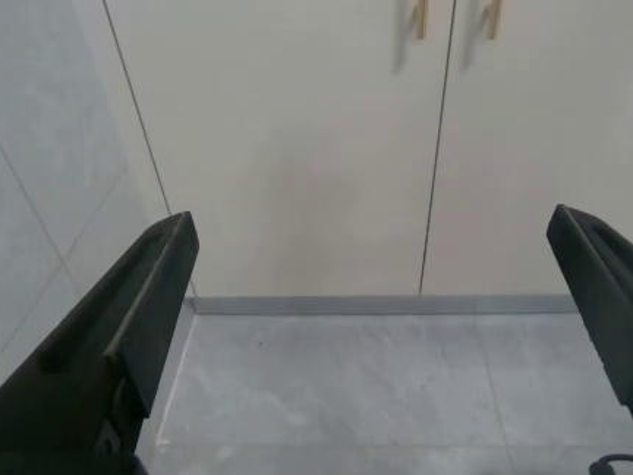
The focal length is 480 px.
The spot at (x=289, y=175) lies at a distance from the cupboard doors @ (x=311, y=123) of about 8.3 cm.
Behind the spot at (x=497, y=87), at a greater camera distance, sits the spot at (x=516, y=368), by 27.0 cm.
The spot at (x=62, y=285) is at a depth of 53.6 cm.
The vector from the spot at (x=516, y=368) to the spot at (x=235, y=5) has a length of 72.5 cm.
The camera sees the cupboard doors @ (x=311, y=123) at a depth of 60.2 cm.
